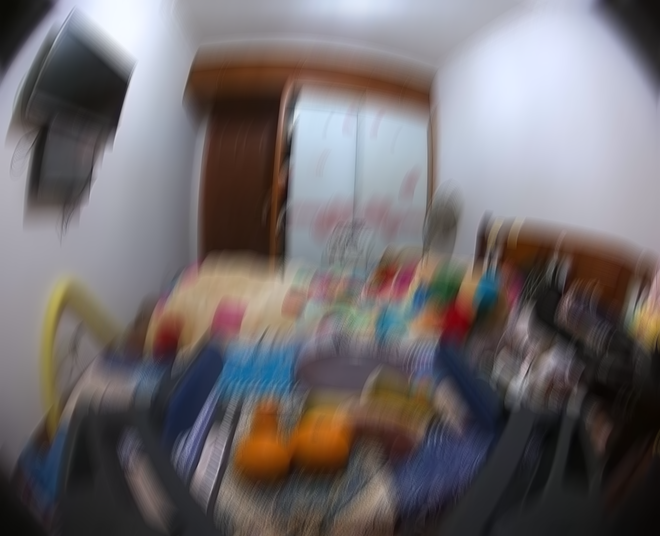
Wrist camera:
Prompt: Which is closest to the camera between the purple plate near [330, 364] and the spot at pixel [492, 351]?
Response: purple plate near [330, 364]

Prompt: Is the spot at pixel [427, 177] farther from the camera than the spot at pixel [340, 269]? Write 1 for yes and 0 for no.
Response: 1

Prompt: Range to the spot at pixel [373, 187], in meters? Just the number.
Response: 2.28

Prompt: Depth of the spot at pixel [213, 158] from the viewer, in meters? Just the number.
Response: 2.52

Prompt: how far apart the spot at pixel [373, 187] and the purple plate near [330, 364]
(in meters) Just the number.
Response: 2.09

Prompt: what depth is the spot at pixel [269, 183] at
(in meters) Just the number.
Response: 2.68

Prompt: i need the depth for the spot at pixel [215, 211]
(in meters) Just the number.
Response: 2.65

